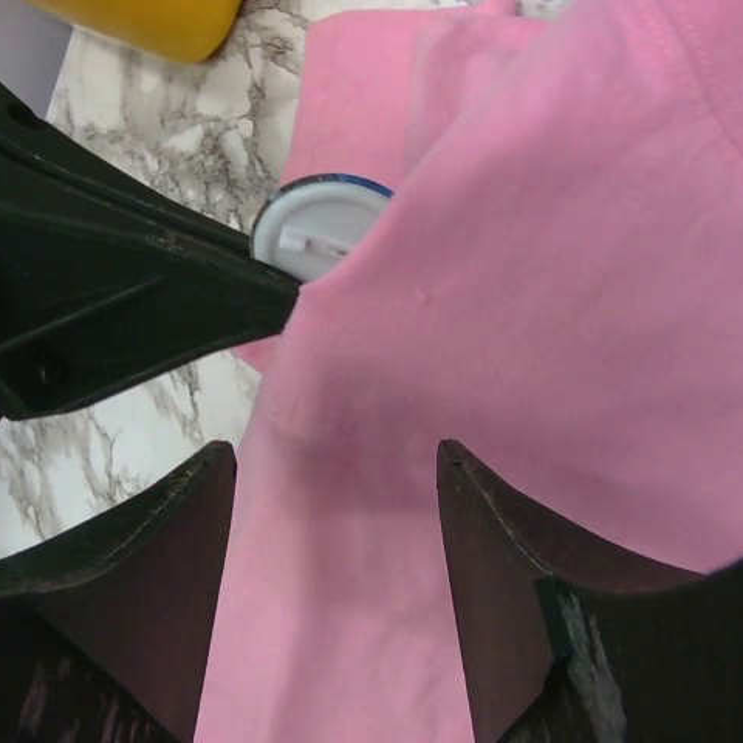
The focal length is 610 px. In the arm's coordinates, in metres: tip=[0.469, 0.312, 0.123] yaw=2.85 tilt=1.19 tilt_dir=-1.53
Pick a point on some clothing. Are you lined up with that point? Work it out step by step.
Clothing: at (697, 259)
Where the gripper would land if lowered vertically: (514, 466)
Offset right in the picture: about 0.073 m
Offset up in the picture: about 0.053 m
Picture right, in the arm's axes = (cos(yaw), sin(yaw)) = (cos(2.85), sin(2.85)) = (-0.958, 0.287)
Picture up, in the arm's axes = (-sin(yaw), cos(yaw)) = (-0.287, -0.958)
Move = offset right * picture right + offset up * picture up = 0.073 * (-0.958, 0.287) + 0.053 * (-0.287, -0.958) = (-0.085, -0.030) m
Target = tip + move = (0.469, 0.312) + (-0.085, -0.030) = (0.384, 0.282) m
Length of the move = sqrt((-0.085)^2 + (-0.030)^2) = 0.090 m
Lined up (within 0.02 m)? 0.090 >= 0.02, so no
